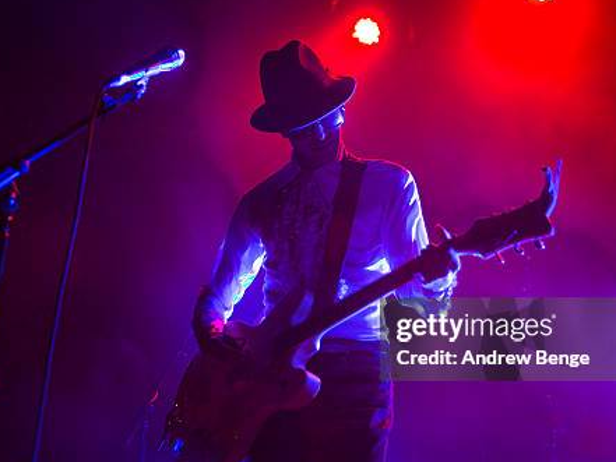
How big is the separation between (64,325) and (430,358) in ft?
9.56

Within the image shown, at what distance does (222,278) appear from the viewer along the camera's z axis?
297 centimetres

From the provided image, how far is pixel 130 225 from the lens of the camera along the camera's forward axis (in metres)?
5.85

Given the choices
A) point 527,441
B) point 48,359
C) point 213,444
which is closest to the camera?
point 48,359

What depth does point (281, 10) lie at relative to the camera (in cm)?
614

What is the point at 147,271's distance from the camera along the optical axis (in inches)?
230

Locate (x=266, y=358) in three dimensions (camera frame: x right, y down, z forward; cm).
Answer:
(-14, 44, 249)

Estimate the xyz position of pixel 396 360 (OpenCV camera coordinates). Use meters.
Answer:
(0.71, 1.05, 5.87)

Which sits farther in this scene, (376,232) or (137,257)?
(137,257)

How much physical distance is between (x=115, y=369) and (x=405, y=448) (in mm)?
2376

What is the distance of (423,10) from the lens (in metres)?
6.17

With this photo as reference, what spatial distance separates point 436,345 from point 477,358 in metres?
0.34

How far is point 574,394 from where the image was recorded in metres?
5.82

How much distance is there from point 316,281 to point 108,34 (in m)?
4.07

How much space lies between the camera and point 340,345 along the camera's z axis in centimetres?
250

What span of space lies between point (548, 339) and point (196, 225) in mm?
3034

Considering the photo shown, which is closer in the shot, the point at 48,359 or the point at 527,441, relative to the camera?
the point at 48,359

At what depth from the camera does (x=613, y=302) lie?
6086mm

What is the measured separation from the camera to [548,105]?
608cm

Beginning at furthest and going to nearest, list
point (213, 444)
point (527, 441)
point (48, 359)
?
point (527, 441)
point (213, 444)
point (48, 359)

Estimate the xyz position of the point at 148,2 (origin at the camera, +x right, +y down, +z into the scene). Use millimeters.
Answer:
(-1306, -1877, 5988)

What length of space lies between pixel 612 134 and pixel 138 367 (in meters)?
4.29
